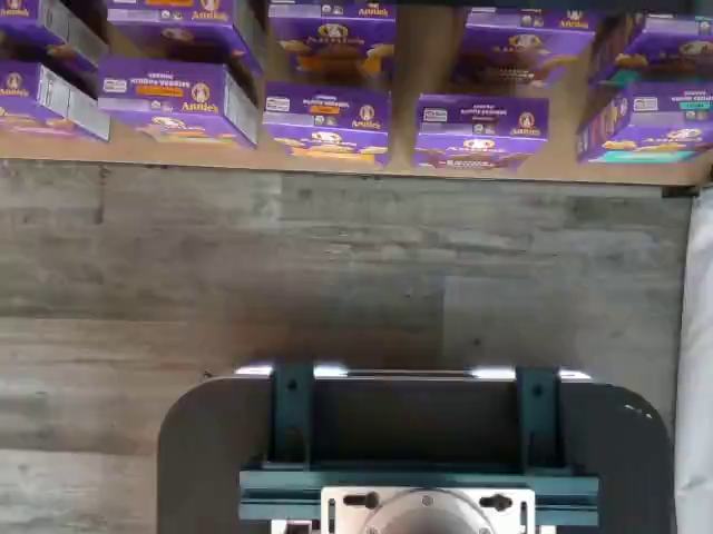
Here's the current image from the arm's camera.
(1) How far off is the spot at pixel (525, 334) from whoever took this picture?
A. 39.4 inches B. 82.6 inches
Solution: A. 39.4 inches
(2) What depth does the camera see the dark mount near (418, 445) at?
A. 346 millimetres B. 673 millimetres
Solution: B. 673 millimetres
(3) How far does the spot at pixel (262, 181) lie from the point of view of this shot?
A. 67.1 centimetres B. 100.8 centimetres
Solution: B. 100.8 centimetres
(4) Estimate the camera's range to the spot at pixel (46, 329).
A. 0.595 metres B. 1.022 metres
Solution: B. 1.022 metres
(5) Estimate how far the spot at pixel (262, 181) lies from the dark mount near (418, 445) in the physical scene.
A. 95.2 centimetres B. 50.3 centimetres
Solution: B. 50.3 centimetres
